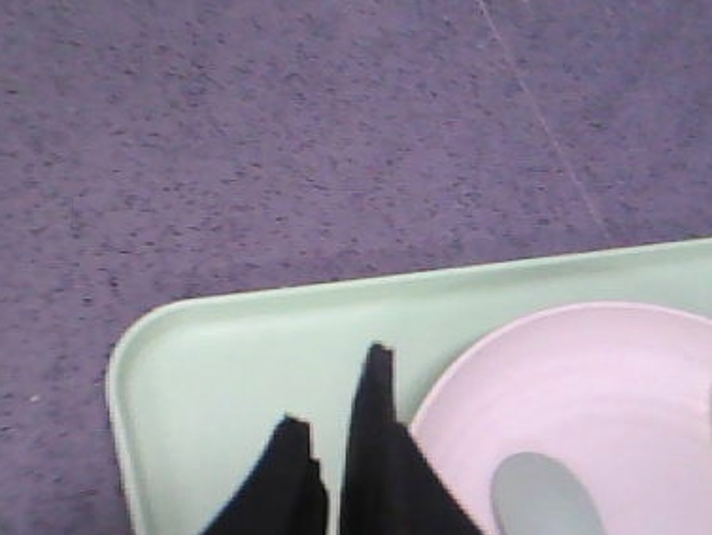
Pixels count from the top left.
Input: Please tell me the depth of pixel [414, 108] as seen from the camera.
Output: Around 43.5 cm.
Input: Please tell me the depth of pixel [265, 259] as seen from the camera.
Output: Around 36.1 cm.
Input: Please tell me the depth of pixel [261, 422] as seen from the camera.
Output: Around 31.8 cm.
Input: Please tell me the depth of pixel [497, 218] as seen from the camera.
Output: Around 40.7 cm.
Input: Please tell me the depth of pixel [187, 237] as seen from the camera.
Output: Around 35.8 cm.
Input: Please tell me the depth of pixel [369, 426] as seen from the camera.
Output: Around 11.9 cm.
